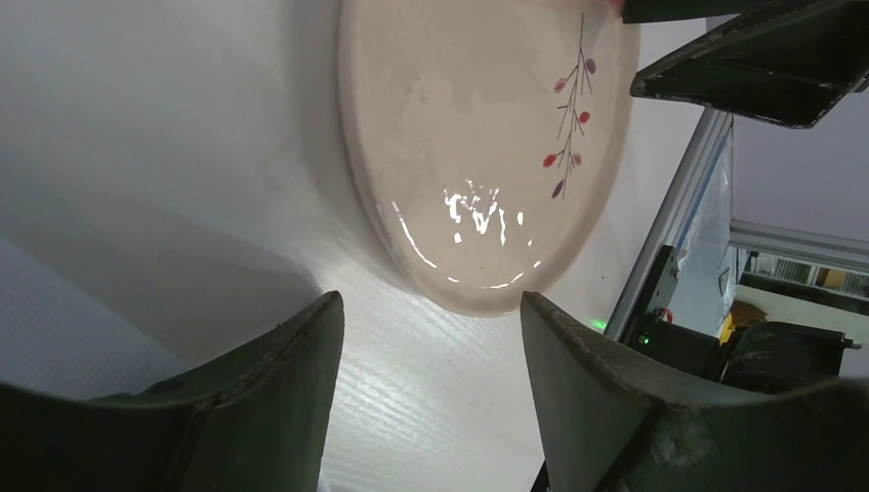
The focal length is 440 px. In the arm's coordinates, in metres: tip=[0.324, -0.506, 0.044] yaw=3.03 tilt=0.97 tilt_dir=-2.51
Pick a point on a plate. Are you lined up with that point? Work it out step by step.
Plate: at (487, 81)
Spot straight below the gripper: (380, 281)
Error right in the image ≈ 0.054 m
Error up in the image ≈ 0.073 m
Image right, in the arm's axes = (cos(yaw), sin(yaw)) = (cos(3.03), sin(3.03)) = (-0.994, 0.111)
Image up, in the arm's axes = (-sin(yaw), cos(yaw)) = (-0.111, -0.994)
Move = error right × image right + error up × image up = 0.054 × (-0.994, 0.111) + 0.073 × (-0.111, -0.994) = (-0.062, -0.067) m
Goal = tip + move = (0.324, -0.506) + (-0.062, -0.067) = (0.262, -0.573) m
Length of the move = √((-0.062)² + (-0.067)²) = 0.091 m
Lined up (within 0.02 m)? 0.091 ≥ 0.02, so no
